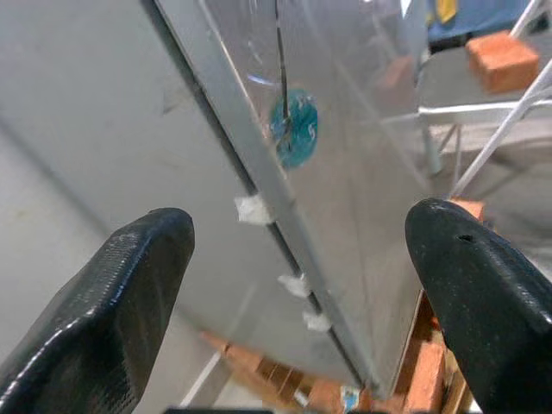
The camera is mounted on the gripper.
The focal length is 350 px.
[request] What distance separates the round blue sticker located at (293,129) from the camera in metres?
[reply] 0.331 meters
[request] What is the distance between the camera and the point at (530,273) in metres?
[reply] 0.062 meters
[request] What distance is there between the round blue sticker located at (293,129) and the point at (391,382) in metres?
[reply] 0.501 meters
[request] If I drew a straight line from the point at (530,273) to the point at (204,110), how long would it be in metres?
[reply] 0.258 meters
[request] Need depth of the point at (153,100) from the camera. I need it in metres.
[reply] 0.296 meters
[request] What depth would a depth sensor at the camera report for the point at (241,84) in metres?
[reply] 0.279 meters
[request] I'd like the distance from the camera to the point at (60,294). I need it in metres.
[reply] 0.061 meters
